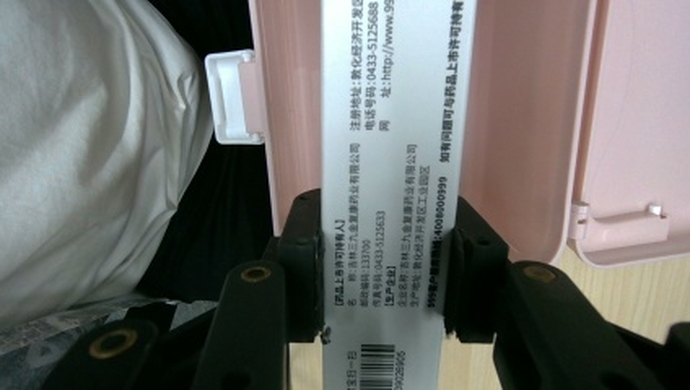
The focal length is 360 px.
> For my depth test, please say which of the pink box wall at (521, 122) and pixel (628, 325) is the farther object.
pixel (628, 325)
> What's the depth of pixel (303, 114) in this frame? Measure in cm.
20.7 cm
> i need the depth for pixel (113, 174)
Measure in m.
0.268 m
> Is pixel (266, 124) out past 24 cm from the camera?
no
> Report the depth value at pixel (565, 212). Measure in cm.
18.8 cm
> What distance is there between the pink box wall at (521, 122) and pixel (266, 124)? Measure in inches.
6.2 in
